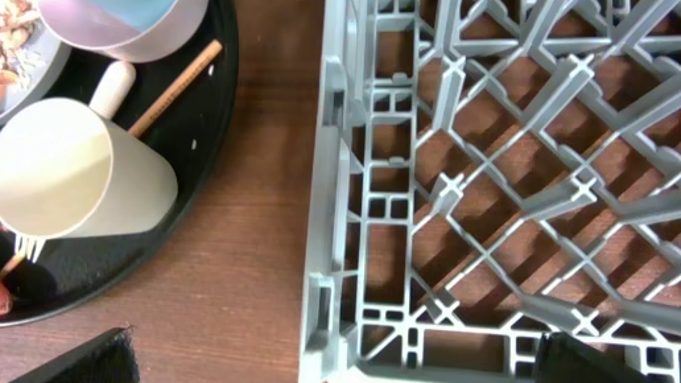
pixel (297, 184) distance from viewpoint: 29.3 centimeters.
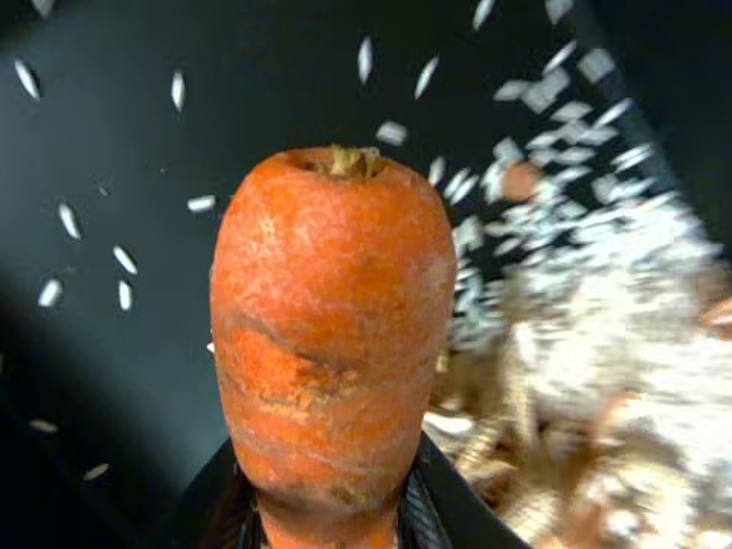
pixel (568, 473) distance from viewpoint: 12.4 centimeters.
